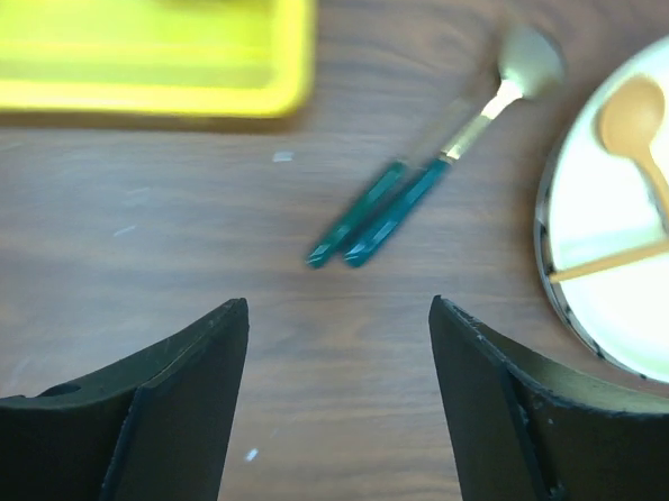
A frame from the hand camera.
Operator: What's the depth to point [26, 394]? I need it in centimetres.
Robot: 27.4 cm
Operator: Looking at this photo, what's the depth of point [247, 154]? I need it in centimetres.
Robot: 26.0 cm
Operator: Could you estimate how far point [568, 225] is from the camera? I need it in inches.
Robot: 9.8 in
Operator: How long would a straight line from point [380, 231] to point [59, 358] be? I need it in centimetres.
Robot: 21.2 cm
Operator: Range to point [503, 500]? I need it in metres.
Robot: 0.079 m
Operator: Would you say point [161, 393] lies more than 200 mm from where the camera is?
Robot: no
